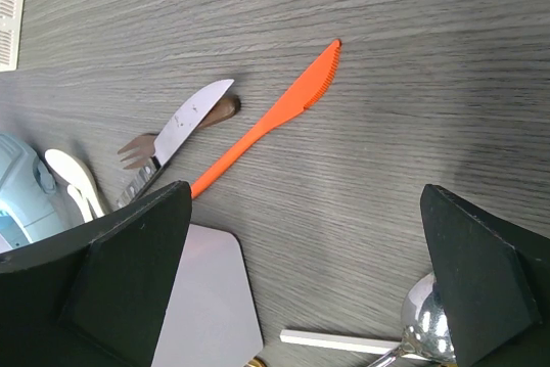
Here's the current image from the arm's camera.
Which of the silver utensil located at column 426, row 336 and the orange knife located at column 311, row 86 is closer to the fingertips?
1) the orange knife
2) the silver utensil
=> 1)
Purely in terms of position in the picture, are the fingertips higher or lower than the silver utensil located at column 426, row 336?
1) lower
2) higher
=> 2)
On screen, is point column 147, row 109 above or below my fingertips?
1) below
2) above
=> 2)
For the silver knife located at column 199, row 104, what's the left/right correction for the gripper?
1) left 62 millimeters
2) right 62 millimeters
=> 1)
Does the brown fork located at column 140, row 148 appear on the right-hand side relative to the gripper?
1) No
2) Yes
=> 1)
